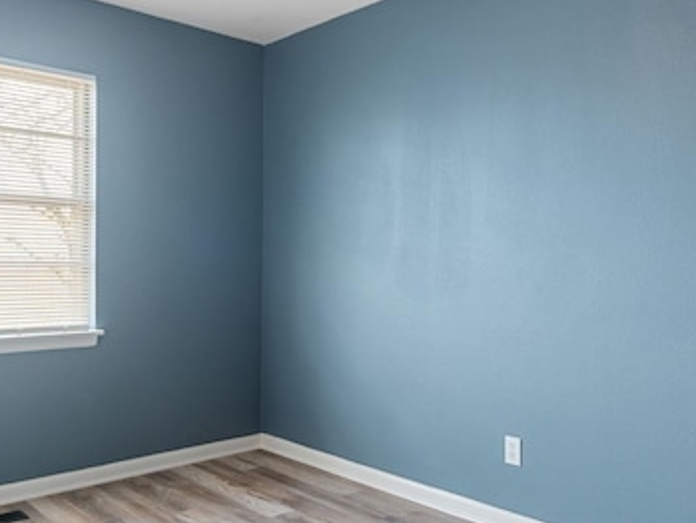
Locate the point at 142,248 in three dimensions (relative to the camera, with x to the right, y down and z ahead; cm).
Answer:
(-115, -7, 371)

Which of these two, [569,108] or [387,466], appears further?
[387,466]

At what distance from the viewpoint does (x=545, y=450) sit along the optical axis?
3004 millimetres

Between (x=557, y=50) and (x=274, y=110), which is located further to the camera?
(x=274, y=110)

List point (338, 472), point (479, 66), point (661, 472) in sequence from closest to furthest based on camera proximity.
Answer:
point (661, 472), point (479, 66), point (338, 472)

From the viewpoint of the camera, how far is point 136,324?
12.1 feet

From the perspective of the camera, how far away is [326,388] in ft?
12.9

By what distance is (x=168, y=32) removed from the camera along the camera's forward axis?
12.5 ft

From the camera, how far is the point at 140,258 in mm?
3702

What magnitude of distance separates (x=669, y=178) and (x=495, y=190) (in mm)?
721

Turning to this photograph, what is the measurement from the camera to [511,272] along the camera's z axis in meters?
3.13

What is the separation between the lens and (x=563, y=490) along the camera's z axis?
2.95 m

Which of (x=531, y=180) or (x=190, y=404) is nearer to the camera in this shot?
(x=531, y=180)

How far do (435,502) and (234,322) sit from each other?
1580 millimetres

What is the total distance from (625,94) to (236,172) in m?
2.23

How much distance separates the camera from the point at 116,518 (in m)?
3.03

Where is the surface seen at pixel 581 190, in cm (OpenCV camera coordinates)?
(93, -29, 291)

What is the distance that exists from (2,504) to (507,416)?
2399 millimetres

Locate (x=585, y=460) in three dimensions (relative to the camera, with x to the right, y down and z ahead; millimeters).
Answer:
(937, 797, 2886)

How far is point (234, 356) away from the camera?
164 inches

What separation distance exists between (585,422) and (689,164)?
41.7 inches

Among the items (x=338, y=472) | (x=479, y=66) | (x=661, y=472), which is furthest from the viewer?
(x=338, y=472)

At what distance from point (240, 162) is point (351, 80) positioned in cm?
88
